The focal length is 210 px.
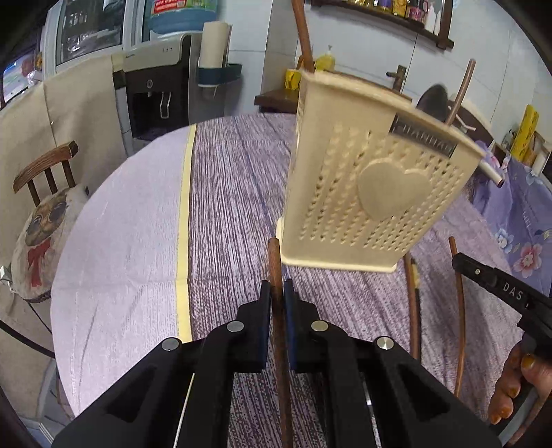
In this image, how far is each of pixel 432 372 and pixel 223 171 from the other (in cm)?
34.1

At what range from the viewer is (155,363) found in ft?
0.167

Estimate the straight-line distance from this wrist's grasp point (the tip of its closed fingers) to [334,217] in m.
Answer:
0.063

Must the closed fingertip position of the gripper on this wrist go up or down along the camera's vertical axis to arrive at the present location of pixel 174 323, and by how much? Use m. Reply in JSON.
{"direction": "down", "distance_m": 0.036}

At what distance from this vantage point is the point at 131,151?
71.7 cm

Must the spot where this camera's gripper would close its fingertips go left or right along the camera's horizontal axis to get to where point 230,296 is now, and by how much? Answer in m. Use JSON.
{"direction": "left", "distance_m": 0.037}

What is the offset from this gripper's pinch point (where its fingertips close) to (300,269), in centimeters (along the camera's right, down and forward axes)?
(2.2, 0.0, 5.8)

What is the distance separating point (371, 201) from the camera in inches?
5.11

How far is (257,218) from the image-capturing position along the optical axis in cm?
22.4

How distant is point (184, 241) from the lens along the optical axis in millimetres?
191

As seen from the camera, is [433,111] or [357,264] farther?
[357,264]

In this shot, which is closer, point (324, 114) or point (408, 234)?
point (324, 114)

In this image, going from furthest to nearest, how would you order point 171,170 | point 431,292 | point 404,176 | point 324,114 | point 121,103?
point 121,103, point 171,170, point 431,292, point 404,176, point 324,114

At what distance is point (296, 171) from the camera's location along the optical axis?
0.412 feet

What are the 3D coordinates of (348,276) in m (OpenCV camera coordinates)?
(0.068, 0.042, 0.190)

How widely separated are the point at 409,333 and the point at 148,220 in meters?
0.289

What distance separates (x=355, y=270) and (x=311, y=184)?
0.359 ft

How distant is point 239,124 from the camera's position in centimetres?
40.0

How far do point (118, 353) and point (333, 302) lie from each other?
185 millimetres

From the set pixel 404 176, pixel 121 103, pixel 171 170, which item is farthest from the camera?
pixel 121 103

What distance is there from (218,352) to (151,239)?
0.548 ft

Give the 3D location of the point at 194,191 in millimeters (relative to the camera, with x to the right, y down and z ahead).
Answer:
(-101, -49, 241)

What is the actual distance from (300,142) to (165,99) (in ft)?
2.322

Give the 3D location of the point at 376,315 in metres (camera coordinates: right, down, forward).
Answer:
(0.089, 0.075, 0.164)

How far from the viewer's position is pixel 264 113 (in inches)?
18.55

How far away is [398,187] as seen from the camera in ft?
0.387

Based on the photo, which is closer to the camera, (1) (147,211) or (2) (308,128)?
(2) (308,128)
